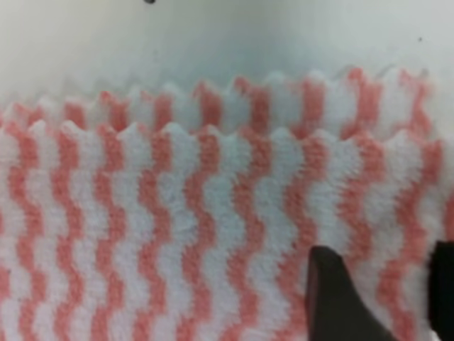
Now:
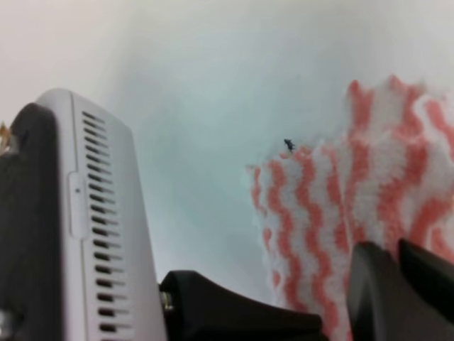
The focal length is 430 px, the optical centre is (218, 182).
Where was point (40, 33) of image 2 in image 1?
out of view
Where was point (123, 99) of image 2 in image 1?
out of view
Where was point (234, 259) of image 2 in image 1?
out of view
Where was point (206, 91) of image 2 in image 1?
out of view
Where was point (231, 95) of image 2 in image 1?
out of view
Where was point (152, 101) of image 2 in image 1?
out of view
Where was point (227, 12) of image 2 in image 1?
out of view
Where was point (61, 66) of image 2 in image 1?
out of view
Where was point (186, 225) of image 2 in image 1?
out of view
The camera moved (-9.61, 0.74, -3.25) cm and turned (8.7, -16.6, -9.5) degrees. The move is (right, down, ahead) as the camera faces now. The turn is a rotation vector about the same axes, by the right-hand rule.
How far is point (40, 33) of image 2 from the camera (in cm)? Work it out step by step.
In image 1: out of view, so can't triangulate
Depth ≈ 30.0 cm
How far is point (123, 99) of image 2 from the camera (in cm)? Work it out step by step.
In image 1: out of view, so can't triangulate
Depth ≈ 26.3 cm
